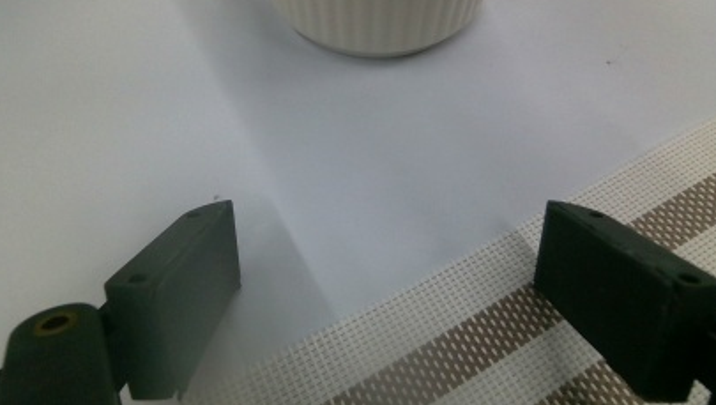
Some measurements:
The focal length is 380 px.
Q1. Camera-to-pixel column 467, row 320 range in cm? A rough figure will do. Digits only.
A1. 10

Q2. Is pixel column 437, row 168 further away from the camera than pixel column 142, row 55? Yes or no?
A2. no

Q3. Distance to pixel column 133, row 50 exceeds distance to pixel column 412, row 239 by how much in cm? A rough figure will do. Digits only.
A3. 3

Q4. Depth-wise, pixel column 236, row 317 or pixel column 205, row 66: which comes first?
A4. pixel column 236, row 317

